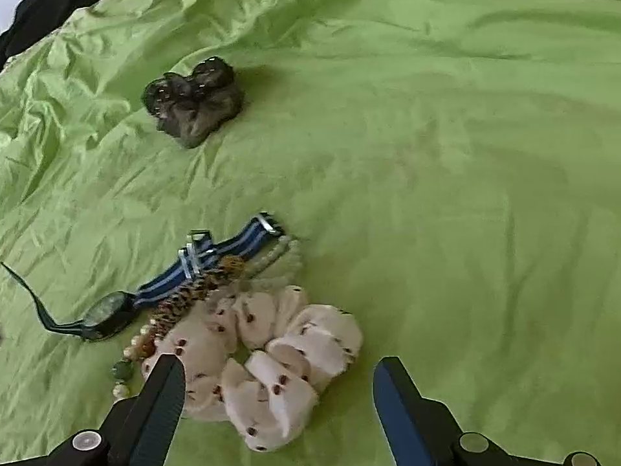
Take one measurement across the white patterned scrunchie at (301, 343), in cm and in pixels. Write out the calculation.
Physical size ≈ 7.3 cm
Edge pixels: (205, 420), (301, 288)
Size in the image = √((301 - 205)² + (420 - 288)²) = 163 px
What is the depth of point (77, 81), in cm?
45.6
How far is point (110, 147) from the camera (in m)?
0.425
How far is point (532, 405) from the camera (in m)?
0.119
